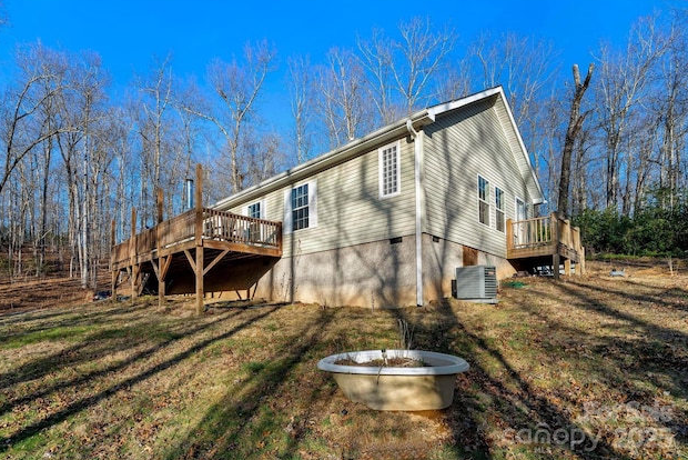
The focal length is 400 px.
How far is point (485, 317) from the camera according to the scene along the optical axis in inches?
337

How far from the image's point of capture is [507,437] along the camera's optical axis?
13.7ft

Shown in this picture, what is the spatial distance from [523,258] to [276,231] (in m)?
8.89

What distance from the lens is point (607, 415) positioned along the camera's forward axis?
4.40 metres

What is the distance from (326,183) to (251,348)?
6.10 m

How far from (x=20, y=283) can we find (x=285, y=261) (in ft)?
61.6

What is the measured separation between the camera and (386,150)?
35.3 ft

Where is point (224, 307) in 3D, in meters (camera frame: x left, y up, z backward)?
(3.72, -2.41, -12.47)

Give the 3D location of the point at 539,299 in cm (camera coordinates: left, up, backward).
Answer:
(-476, -168, -970)

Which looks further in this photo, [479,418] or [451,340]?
[451,340]

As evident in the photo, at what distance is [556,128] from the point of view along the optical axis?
29.8 meters

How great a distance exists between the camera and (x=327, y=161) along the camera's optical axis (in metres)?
11.9

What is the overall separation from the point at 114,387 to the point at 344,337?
13.0ft

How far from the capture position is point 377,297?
10.5m

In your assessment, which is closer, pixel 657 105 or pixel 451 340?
pixel 451 340

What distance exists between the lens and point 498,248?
13.7 metres

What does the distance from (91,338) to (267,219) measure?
7.12 m

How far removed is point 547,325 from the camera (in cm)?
760

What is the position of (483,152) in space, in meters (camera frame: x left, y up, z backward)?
(-4.66, 2.58, -13.35)

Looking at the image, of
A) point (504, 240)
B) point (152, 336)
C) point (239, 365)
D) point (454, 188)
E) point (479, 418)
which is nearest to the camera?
point (479, 418)

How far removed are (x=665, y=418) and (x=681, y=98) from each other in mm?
28249

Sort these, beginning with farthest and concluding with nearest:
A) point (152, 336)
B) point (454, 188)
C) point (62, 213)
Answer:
1. point (62, 213)
2. point (454, 188)
3. point (152, 336)

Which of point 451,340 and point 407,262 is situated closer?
point 451,340
